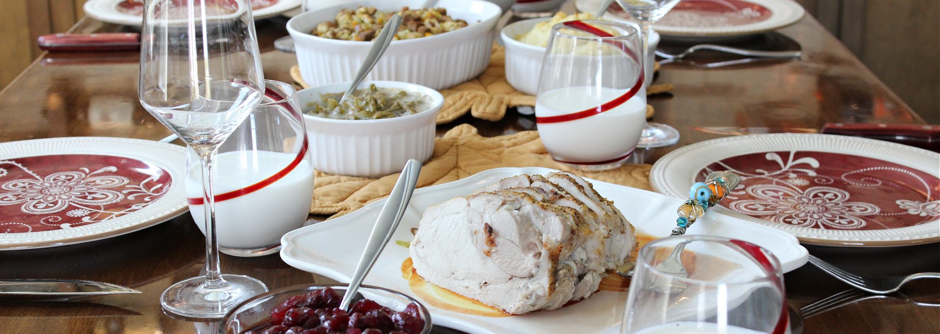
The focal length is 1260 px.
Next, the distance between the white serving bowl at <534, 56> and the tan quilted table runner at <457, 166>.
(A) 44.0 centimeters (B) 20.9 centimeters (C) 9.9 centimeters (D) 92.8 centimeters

(B) 20.9 centimeters

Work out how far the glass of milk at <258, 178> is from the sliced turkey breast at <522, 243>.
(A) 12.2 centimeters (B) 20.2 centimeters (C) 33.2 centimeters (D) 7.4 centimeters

(B) 20.2 centimeters

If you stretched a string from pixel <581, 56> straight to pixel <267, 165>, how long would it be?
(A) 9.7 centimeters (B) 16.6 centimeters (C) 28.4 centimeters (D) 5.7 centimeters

(C) 28.4 centimeters

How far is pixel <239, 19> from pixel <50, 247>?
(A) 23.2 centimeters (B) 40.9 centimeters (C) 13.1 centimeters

(A) 23.2 centimeters

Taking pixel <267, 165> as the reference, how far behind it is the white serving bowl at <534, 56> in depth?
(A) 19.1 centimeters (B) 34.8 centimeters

(B) 34.8 centimeters

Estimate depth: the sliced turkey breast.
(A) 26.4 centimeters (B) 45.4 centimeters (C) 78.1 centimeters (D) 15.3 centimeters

(C) 78.1 centimeters

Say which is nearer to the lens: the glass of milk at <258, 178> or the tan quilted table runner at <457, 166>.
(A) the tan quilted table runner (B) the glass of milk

(B) the glass of milk

